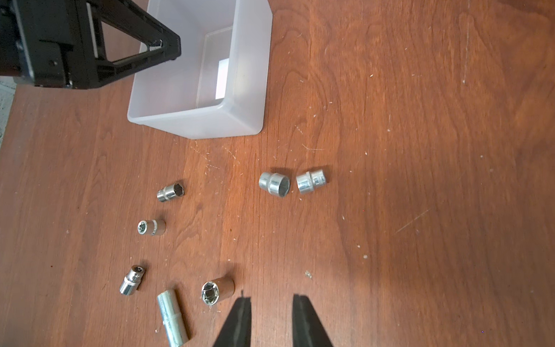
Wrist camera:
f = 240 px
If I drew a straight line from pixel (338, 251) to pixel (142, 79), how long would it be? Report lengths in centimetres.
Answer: 22.7cm
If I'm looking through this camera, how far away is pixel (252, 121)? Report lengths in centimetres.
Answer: 21.6cm
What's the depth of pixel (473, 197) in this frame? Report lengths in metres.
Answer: 0.162m
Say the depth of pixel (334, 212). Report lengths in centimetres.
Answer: 19.6cm
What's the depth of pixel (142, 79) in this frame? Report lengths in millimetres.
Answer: 224mm
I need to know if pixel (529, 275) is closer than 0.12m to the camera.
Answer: no
